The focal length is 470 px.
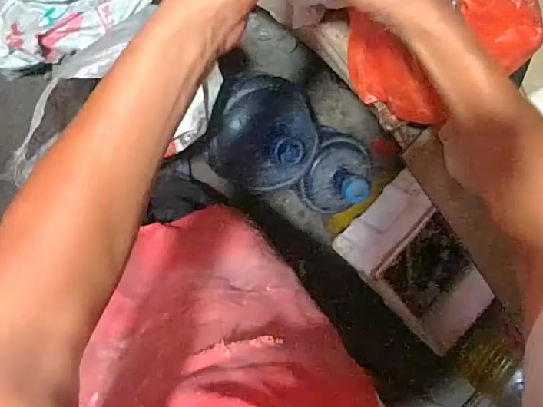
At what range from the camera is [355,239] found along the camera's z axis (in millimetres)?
999

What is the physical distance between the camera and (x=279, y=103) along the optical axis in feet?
3.012

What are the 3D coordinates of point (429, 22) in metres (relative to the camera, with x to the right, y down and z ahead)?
(0.117, -0.126, 0.310)

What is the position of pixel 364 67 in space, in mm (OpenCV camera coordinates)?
(125, -177, 601)

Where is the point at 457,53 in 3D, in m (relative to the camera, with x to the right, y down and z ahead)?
(0.138, -0.104, 0.313)

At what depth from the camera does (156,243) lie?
2.556 ft

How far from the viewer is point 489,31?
2.003 feet

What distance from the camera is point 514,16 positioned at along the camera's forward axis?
56.5 cm

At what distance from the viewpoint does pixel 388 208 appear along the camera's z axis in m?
0.979

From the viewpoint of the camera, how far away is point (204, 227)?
783 millimetres

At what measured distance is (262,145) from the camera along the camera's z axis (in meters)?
0.913

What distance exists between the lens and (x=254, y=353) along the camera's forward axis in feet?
1.397
